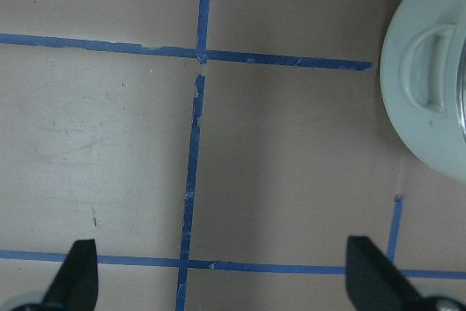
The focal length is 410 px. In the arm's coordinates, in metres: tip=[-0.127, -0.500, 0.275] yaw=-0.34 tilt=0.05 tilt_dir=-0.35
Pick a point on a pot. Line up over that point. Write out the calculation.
Pot: at (422, 91)
Spot straight below the gripper: (186, 125)
Gap right in the picture ≈ 0.191 m
Gap up in the picture ≈ 0.042 m
Picture right, in the arm's axes = (cos(yaw), sin(yaw)) = (cos(-0.34), sin(-0.34)) = (0.943, -0.333)
Picture up, in the arm's axes = (-sin(yaw), cos(yaw)) = (0.333, 0.943)
Move = gap right * picture right + gap up * picture up = 0.191 * (0.943, -0.333) + 0.042 * (0.333, 0.943) = (0.194, -0.024) m
Target = tip + move = (-0.127, -0.500) + (0.194, -0.024) = (0.067, -0.524) m
Length of the move = sqrt(0.194^2 + (-0.024)^2) = 0.195 m
Lined up already (within 0.02 m)? 0.195 >= 0.02, so no
